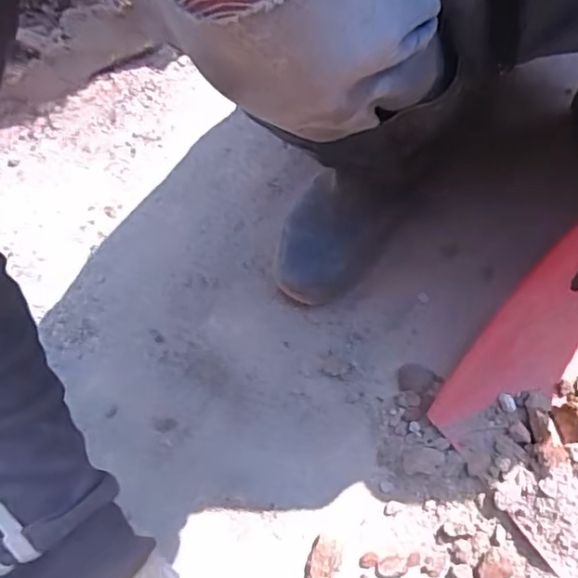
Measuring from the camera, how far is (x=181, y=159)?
28.08 inches

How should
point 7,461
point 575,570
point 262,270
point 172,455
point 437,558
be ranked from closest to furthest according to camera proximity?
point 7,461 → point 575,570 → point 437,558 → point 172,455 → point 262,270

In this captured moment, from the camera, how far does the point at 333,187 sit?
58.9 centimetres

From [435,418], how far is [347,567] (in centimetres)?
13.8

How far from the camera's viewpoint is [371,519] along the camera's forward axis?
474 millimetres

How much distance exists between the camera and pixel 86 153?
735 millimetres

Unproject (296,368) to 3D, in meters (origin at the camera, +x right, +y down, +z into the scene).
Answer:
(0.010, 0.076, 0.556)

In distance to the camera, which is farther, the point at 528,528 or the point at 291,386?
the point at 291,386

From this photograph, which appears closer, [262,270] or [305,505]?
[305,505]

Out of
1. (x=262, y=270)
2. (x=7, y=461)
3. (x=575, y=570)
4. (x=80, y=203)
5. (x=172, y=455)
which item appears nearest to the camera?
(x=7, y=461)

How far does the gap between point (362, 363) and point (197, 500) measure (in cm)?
18.5

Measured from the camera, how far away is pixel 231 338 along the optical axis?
1.924ft

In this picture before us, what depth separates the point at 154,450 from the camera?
1.803ft

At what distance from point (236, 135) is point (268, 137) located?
0.128ft

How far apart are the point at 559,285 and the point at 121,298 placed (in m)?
0.43

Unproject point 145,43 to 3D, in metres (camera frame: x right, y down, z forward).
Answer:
(-0.159, -0.283, 0.745)

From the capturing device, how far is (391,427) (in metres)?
0.50

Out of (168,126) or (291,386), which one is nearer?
(291,386)

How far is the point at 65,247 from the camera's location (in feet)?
2.19

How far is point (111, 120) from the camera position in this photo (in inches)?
29.45

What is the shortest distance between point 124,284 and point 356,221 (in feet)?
0.81

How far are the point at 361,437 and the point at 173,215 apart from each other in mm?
326

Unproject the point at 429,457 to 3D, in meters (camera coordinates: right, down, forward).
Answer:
(0.116, 0.140, 0.466)
